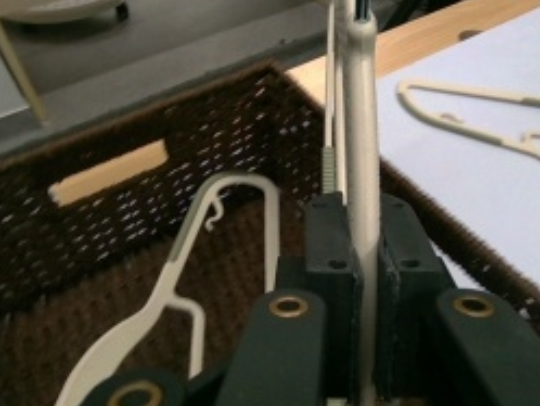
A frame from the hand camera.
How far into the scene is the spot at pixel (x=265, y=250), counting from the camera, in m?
0.365 meters
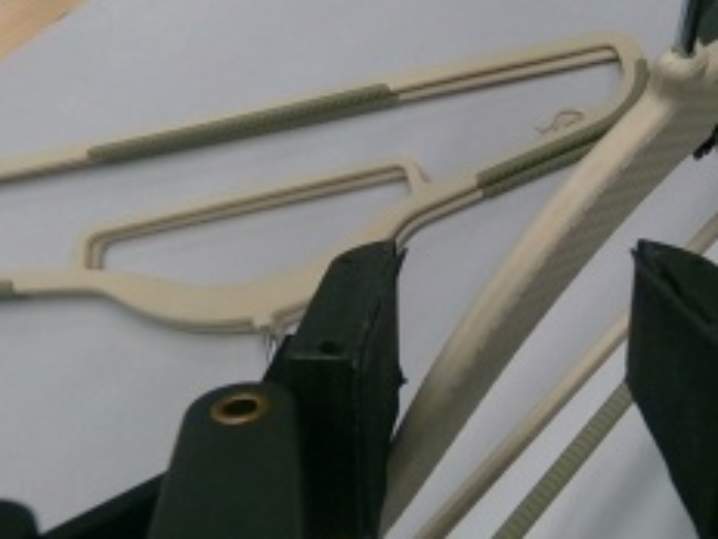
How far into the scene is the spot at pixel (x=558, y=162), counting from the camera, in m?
0.303 meters
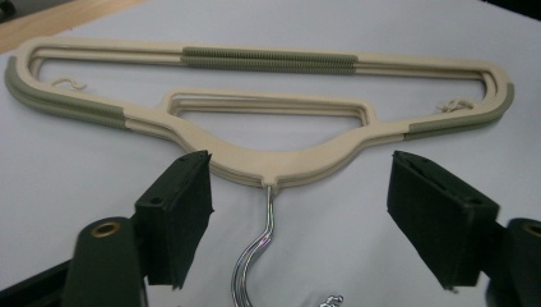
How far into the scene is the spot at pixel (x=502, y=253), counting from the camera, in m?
0.063 meters
